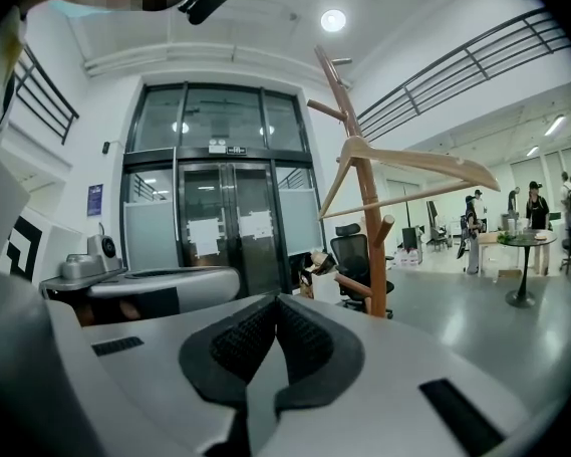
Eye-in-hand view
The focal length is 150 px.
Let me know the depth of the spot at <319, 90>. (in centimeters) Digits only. 323
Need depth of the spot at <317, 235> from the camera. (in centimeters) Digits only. 326
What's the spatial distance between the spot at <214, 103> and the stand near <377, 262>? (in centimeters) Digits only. 393
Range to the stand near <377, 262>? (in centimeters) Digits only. 30
